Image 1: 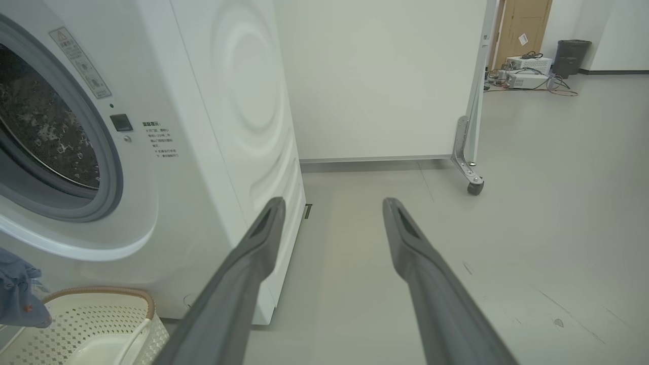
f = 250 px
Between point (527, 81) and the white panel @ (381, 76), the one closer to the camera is the white panel @ (381, 76).
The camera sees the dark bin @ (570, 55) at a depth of 264.3cm.
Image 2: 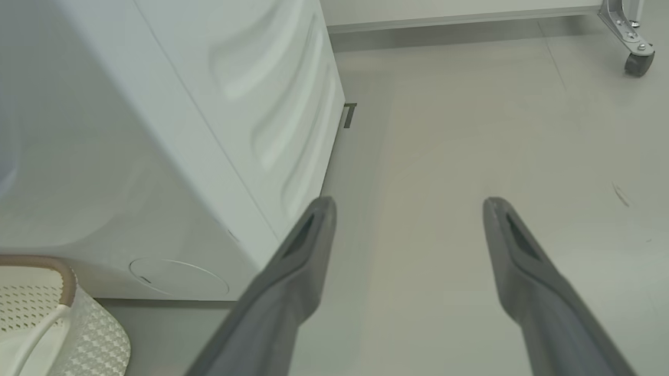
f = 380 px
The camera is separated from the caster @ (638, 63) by 68.2cm.
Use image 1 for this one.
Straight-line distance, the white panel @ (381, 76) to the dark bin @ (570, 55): 338.2cm.
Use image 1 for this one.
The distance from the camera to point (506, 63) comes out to 293.2cm.
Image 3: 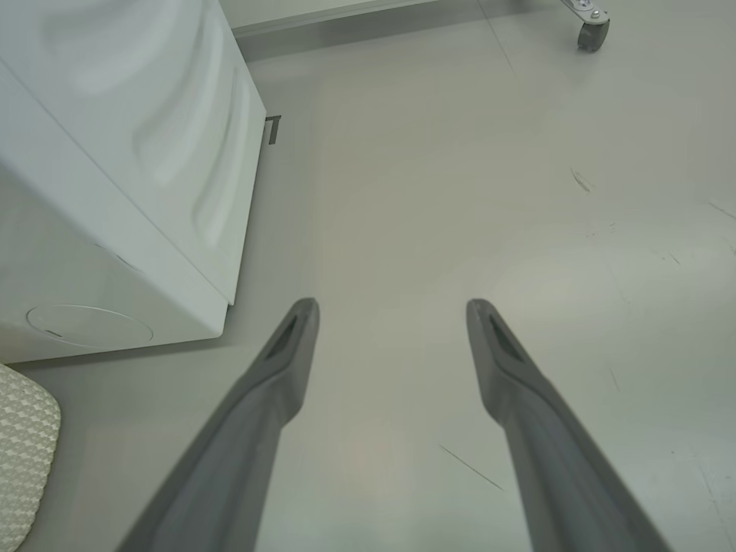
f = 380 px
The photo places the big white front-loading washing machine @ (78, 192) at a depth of 27.2cm.
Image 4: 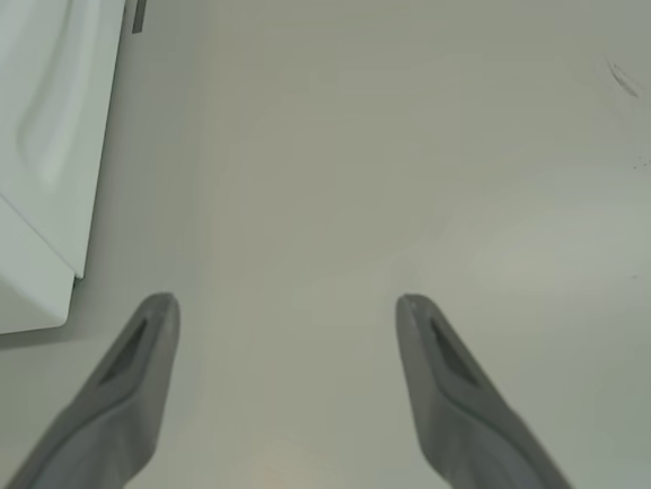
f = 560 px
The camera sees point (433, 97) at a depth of 54.6cm.
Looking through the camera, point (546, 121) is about 51.2cm away.
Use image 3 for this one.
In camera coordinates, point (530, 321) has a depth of 41.8cm.
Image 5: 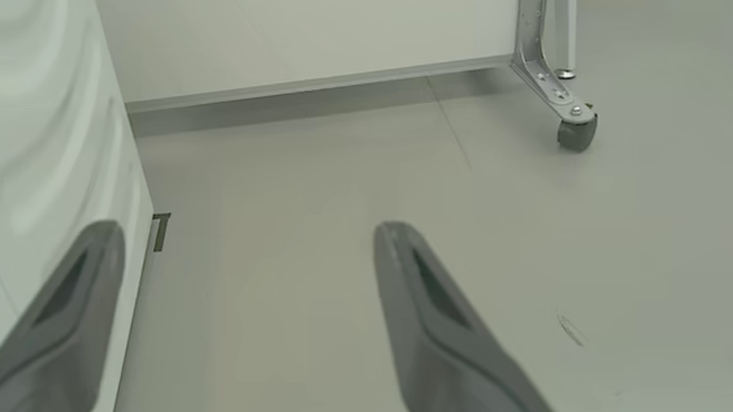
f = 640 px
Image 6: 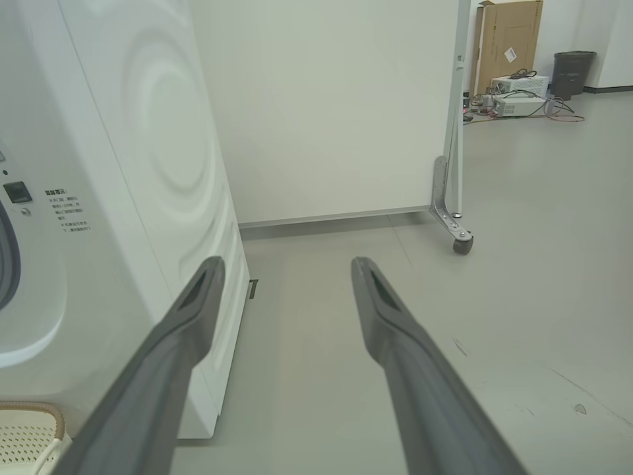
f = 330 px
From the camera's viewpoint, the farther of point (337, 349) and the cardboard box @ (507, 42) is the cardboard box @ (507, 42).
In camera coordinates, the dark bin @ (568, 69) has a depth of 314.2cm.
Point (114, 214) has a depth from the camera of 31.0cm.
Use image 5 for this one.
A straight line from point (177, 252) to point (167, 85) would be 32.4cm long.
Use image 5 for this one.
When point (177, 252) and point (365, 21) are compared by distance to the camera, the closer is point (177, 252).
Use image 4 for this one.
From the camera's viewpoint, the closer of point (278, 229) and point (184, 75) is point (278, 229).
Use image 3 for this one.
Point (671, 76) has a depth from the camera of 63.0cm.
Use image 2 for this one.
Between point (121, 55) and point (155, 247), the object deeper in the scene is point (155, 247).
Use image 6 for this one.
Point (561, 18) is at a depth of 313.6cm.
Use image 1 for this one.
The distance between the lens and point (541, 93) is 196.8cm.
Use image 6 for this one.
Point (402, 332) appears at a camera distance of 8.7cm.
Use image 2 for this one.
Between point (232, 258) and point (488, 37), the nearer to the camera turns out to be point (232, 258).
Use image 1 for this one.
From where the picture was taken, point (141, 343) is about 41.7cm away.
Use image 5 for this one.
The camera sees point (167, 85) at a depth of 102.6cm.
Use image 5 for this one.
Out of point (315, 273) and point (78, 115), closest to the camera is point (78, 115).
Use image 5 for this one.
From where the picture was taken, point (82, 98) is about 62.7cm away.
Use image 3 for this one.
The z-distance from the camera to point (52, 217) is 26.6cm.
